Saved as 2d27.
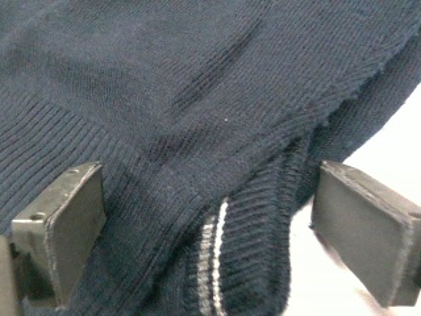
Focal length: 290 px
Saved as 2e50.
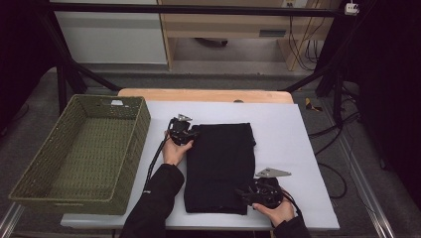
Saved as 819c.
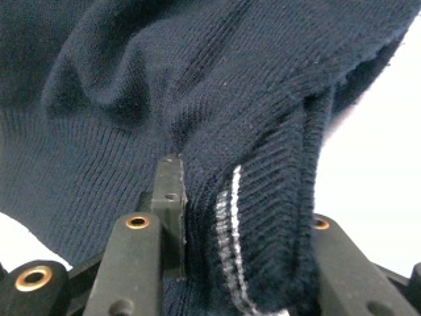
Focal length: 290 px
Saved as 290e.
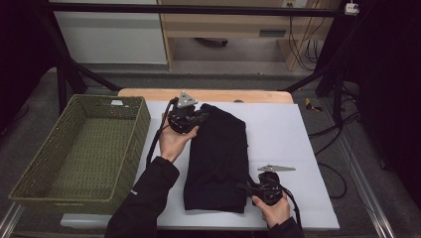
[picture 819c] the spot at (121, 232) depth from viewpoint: 7.0 centimetres
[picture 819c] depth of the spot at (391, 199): 11.7 centimetres
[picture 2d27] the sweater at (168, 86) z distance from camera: 12.9 centimetres
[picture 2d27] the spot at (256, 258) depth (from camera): 9.4 centimetres
